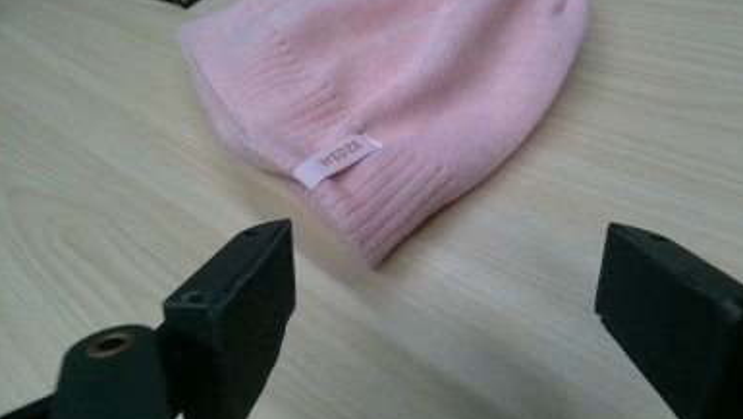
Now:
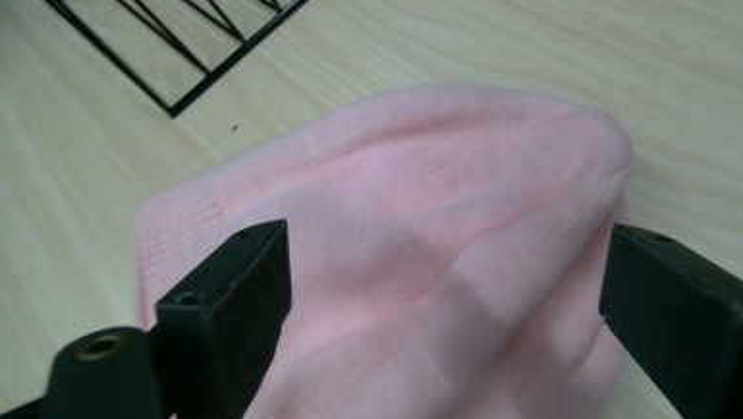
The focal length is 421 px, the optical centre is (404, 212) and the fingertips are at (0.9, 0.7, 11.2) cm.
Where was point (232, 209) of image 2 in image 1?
[262, 7]
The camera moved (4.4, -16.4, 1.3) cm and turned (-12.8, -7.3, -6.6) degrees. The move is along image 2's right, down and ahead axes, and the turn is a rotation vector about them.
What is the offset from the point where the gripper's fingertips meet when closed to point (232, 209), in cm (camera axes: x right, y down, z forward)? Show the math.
Same point in image 1: (262, 7)
Lens distortion: small
With the camera's turn undone = (262, 7) rotated by (12.8, 7.3, 6.6) degrees = (336, -131)
Disparity in y = -131 − 209 = -340 px
Pixels from centre = -131 − 212 = -343 px
Depth = (focal length × move down − pixels from centre × move ahead) / disparity = (421 × (-16.4) − (-343) × 1.3) / (-340) = (-6904.4 − (-445.9)) / (-340) = -6458.5 / (-340) = 19.0 cm
Right of the camera = (x − centre x) × depth / focal length = (232 − 404) × 19.0 / 421 = -7.8 cm
Down from the camera = (y − centre y) × depth / focal length = (209 − 212) × 19.0 / 421 = -0.1 cm
From the fingertips = (right, down, depth) − fingertips = (-7.8, -0.1, 19.0) − (0.9, 0.7, 11.2) = (-8.7, -0.8, 7.8) cm
If I closed now, would that point be between the fingertips? no
